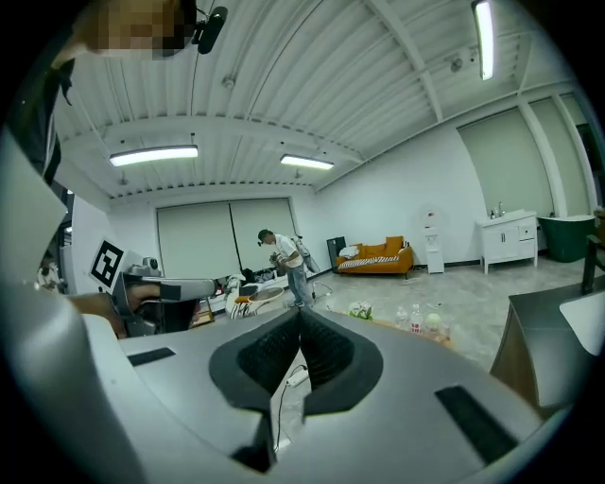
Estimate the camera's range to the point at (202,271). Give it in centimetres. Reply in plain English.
In camera coordinates, the point at (202,271) has a depth of 281.4cm.
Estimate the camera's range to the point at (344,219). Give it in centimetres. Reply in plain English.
In camera coordinates, the point at (344,219) has a depth of 400.0cm.
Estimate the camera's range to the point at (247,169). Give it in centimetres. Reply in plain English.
In camera coordinates, the point at (247,169) has a depth of 276.7cm.
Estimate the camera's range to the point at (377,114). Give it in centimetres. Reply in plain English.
In camera coordinates, the point at (377,114) has a depth of 174.3cm.
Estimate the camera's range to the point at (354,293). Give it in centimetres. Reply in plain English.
In camera coordinates, the point at (354,293) has a depth of 245.7cm.
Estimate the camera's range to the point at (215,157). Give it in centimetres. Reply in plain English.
In camera coordinates, the point at (215,157) has a depth of 204.5cm.
